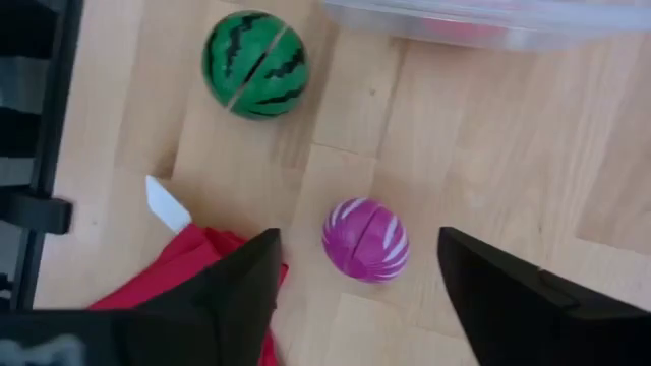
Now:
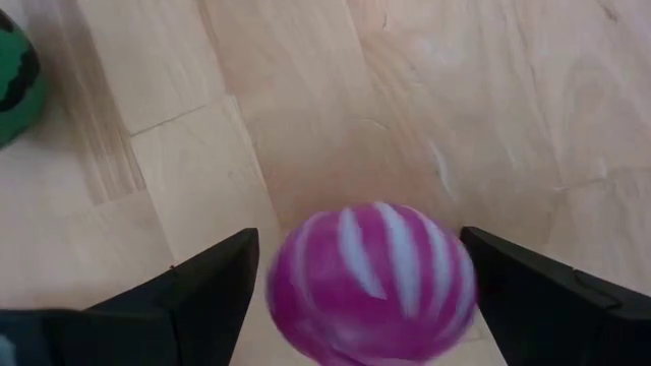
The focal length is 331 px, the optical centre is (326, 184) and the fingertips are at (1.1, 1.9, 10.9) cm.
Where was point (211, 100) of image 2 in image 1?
[364, 153]
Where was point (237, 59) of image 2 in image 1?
[389, 145]
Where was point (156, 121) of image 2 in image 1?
[331, 144]
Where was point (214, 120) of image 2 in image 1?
[360, 163]
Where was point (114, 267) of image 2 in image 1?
[256, 198]
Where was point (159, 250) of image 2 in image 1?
[288, 203]
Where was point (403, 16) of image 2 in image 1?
[470, 176]
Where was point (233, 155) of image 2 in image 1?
[359, 184]
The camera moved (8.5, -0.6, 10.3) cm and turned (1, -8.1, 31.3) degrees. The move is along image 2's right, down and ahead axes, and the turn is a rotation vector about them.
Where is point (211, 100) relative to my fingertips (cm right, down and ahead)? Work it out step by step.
Match in image 1: (364, 153)
Lens distortion: small
With the camera's turn undone = (364, 153) rotated by (-1, 8.1, -31.3) degrees = (389, 130)
Shift in x = 389 - 211 = 178 px
Pixels from centre = 389 - 326 = 63 px
Depth = (focal length · move right - pixels from centre · move ahead) / shift = (331 · 8.5 - 63 · 10.3) / 178 = (2813.5 - 648.9) / 178 = 2164.6 / 178 = 12.2 cm
Right of the camera = (x - centre x) · depth / focal length = (211 - 326) · 12.2 / 331 = -4.2 cm
Down from the camera = (y - centre y) · depth / focal length = (100 - 184) · 12.2 / 331 = -3.1 cm
Offset = (right, down, depth) - fingertips = (-4.2, -3.1, 12.2) - (1.1, 1.9, 10.9) = (-5.3, -5.0, 1.3) cm
Between the fingers? no
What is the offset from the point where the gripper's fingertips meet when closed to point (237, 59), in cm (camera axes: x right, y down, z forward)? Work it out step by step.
Match in image 1: (389, 145)
Lens distortion: small
With the camera's turn undone = (389, 145) rotated by (-1, 8.1, -31.3) degrees = (407, 109)
Shift in x = 407 - 237 = 170 px
Pixels from centre = 407 - 326 = 81 px
Depth = (focal length · move right - pixels from centre · move ahead) / shift = (331 · 8.5 - 81 · 10.3) / 170 = (2813.5 - 834.3) / 170 = 1979.2 / 170 = 11.6 cm
Right of the camera = (x - centre x) · depth / focal length = (237 - 326) · 11.6 / 331 = -3.1 cm
Down from the camera = (y - centre y) · depth / focal length = (59 - 184) · 11.6 / 331 = -4.4 cm
Offset = (right, down, depth) - fingertips = (-3.1, -4.4, 11.6) - (1.1, 1.9, 10.9) = (-4.2, -6.3, 0.7) cm
Between the fingers? no
